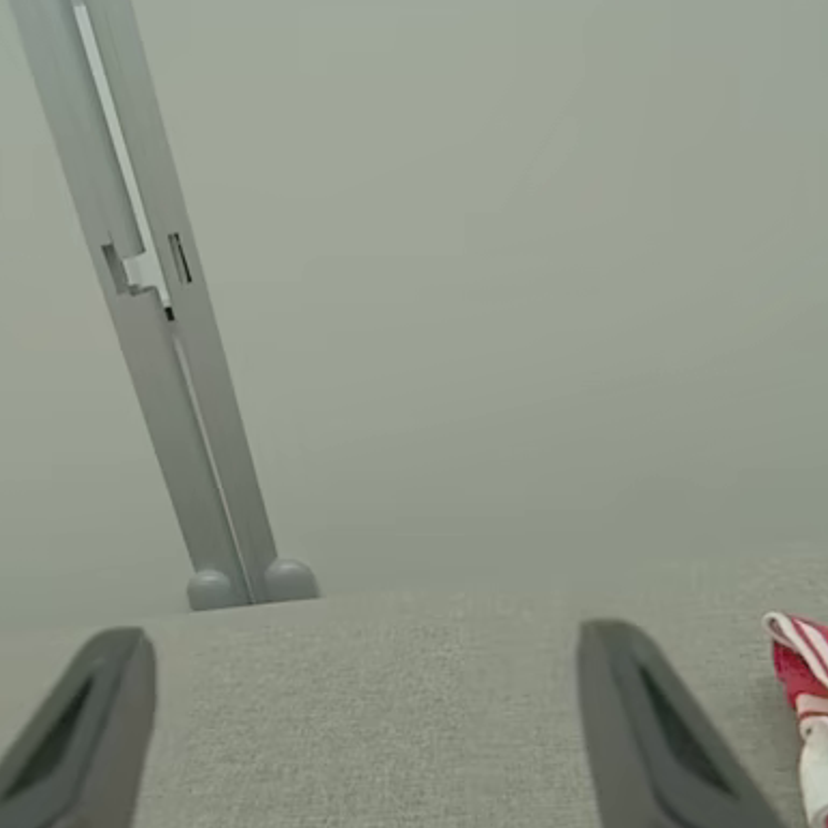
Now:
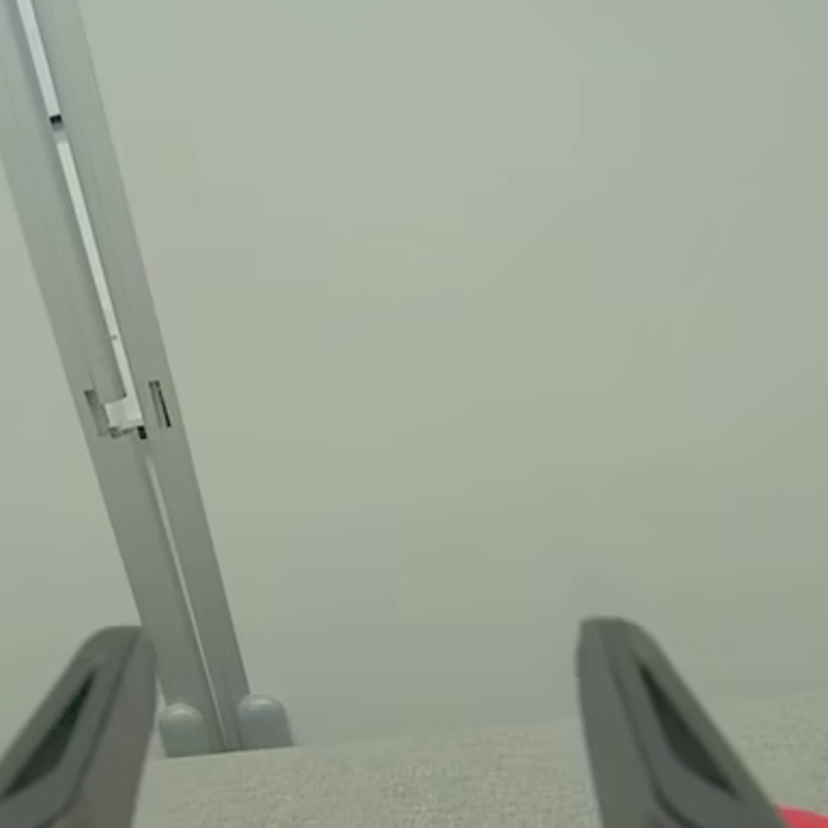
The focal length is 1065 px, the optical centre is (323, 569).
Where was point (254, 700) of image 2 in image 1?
[282, 564]
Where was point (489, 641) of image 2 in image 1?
[521, 501]
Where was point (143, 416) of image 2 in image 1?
[163, 274]
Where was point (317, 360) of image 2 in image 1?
[343, 207]
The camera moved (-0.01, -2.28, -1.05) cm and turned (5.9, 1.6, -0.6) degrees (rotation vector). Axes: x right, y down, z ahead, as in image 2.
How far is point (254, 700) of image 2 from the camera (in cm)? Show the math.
Same point in image 1: (282, 564)
Lens distortion: small
Without the rotation = (282, 564) rotated by (-5.9, -1.6, 0.6) degrees = (251, 673)
Shift in y = 673 − 700 = -27 px
Pixels from centre = 673 − 569 = 104 px
Depth = (focal length × move down − pixels from centre × move ahead) ÷ shift = (1065 × (-2.28) − 104 × (-1.05)) ÷ (-27) = (-2428.2 − (-109.2)) ÷ (-27) = -2319 ÷ (-27) = 85.9 cm
